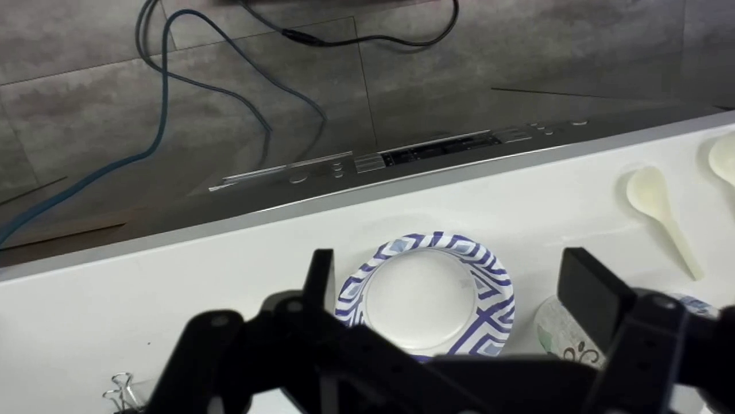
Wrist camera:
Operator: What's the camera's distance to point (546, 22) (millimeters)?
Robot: 1126 mm
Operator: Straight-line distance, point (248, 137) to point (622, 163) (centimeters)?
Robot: 98.0 cm
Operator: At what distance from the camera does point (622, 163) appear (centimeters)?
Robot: 36.0 cm
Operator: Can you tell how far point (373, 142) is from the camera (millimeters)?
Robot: 1189 mm
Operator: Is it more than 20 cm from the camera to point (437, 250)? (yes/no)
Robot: yes
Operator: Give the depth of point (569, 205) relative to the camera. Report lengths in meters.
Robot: 0.367 m
